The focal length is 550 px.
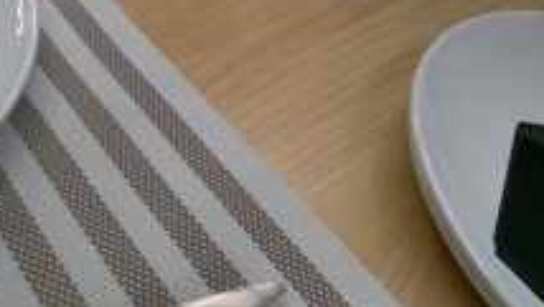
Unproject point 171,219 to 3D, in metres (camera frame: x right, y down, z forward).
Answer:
(-0.034, 0.022, 0.184)

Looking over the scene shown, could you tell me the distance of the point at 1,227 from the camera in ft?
0.537

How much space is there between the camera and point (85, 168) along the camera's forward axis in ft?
0.609

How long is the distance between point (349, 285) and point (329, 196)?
3.4cm

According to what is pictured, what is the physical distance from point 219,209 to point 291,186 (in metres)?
0.030

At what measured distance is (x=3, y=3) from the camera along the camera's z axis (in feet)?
0.668

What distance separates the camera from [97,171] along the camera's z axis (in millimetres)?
186

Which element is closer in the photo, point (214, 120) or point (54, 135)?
point (54, 135)

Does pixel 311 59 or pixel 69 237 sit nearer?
pixel 69 237

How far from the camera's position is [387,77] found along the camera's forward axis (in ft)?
0.857

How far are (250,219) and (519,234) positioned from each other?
0.114m

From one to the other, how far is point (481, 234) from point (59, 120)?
14.7 centimetres

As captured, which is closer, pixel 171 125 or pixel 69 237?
pixel 69 237

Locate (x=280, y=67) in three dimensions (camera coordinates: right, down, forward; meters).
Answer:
(0.003, -0.038, 0.246)

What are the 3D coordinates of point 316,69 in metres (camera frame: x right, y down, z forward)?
(0.019, -0.038, 0.252)

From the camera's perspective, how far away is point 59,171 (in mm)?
182

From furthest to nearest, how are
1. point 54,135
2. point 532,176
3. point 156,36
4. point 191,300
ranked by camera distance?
1. point 156,36
2. point 54,135
3. point 191,300
4. point 532,176

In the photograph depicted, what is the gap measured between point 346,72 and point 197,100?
0.075 m

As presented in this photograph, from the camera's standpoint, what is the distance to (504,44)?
269 millimetres

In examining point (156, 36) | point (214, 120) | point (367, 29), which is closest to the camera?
point (214, 120)

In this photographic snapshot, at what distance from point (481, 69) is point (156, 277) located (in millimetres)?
172

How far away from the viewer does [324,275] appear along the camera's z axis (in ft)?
0.618

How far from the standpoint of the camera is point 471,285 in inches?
8.03
